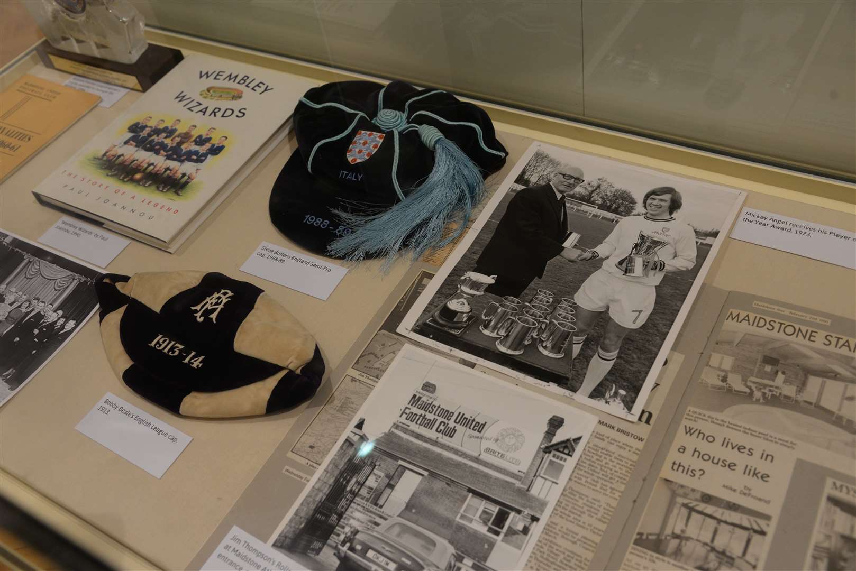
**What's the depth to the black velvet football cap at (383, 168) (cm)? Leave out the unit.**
90.6

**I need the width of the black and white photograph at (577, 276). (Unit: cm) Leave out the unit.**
23.3

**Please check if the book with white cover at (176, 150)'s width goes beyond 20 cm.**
no

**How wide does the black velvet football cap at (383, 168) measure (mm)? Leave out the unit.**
212

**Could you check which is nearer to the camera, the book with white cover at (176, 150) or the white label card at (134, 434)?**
white label card

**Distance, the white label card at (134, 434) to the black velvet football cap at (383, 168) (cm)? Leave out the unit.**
31.0

